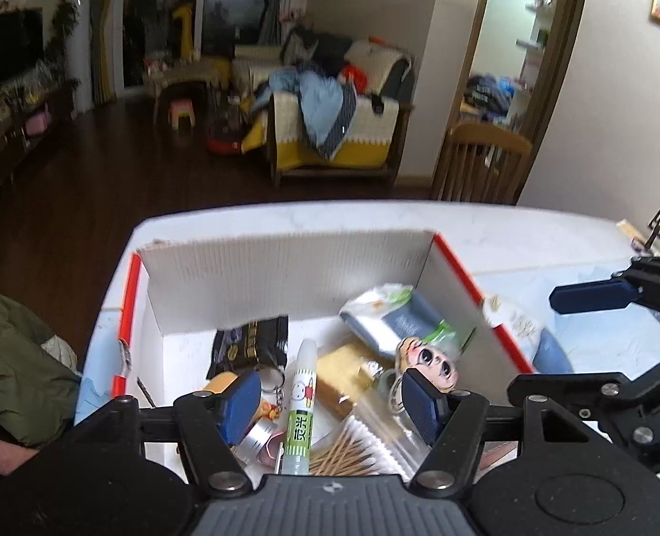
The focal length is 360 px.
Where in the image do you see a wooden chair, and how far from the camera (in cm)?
[483,165], 124.5 cm

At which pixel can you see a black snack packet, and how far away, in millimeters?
(250,345), 297 millimeters

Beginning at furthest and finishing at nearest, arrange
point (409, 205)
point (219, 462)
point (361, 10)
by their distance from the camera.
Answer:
point (361, 10)
point (409, 205)
point (219, 462)

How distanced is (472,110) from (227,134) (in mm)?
2412

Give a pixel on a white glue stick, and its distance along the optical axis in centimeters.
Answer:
[301,402], 24.9 centimeters

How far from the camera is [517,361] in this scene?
23.4 cm

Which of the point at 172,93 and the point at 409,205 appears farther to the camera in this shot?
the point at 172,93

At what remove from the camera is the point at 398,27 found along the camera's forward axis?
1.926 m

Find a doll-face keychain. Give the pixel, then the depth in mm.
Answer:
(428, 359), 239 mm

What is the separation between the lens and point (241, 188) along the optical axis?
1992 mm

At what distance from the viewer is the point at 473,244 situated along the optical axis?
53.6 cm

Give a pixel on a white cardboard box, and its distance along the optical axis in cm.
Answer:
[288, 269], 32.5 cm

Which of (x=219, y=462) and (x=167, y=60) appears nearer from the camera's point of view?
(x=219, y=462)

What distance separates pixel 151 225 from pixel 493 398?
478 millimetres

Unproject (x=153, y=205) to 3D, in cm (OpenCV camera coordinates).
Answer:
(-97.3, -36.1, 179.0)

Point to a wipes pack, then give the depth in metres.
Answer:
(402, 324), 0.315 metres

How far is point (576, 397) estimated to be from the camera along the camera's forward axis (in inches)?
4.33

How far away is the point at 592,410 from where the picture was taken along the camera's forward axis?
0.102m

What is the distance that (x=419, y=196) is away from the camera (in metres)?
2.161

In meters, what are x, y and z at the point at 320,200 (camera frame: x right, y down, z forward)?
(-0.050, -0.375, 1.955)

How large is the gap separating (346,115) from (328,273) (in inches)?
62.33

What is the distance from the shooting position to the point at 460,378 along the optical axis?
1.005ft

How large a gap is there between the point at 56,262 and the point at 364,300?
172.1 centimetres
